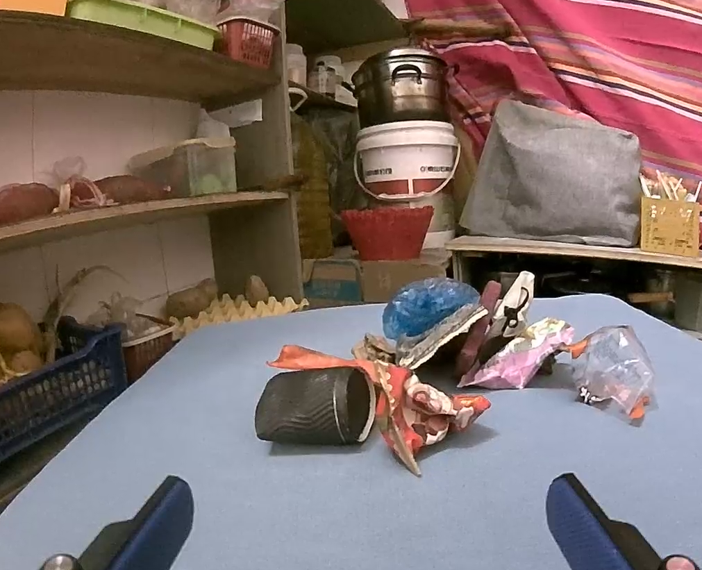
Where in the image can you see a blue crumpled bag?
[423, 307]

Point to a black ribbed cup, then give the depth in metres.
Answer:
(316,408), 0.290 metres

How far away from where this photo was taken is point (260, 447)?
1.006 ft

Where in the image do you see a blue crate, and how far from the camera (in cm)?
(19, 403), 40.6 cm

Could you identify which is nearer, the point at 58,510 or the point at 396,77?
the point at 58,510

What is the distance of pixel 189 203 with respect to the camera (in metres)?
0.699

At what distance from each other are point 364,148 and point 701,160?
3.442 ft

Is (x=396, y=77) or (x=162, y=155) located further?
(x=396, y=77)

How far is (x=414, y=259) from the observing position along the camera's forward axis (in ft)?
3.382

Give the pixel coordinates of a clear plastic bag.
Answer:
(613, 372)

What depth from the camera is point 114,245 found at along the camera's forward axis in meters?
0.816

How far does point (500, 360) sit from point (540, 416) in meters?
0.071

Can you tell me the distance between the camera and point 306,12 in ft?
3.494

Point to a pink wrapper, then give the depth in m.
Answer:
[516, 355], 0.367 m

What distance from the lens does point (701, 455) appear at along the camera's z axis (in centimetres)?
21.4

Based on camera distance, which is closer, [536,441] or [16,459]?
[536,441]

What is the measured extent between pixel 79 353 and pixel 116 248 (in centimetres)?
38.9

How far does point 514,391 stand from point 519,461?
0.371 feet

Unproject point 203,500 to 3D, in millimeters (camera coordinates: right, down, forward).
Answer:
(-99, 138, 243)

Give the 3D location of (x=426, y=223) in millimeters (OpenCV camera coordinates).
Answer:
(184, -155, 1039)

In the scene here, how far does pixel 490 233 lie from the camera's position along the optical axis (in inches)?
45.35

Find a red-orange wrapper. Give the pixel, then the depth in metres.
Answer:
(422,414), 0.281 metres

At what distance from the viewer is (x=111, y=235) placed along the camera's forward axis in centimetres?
81.0
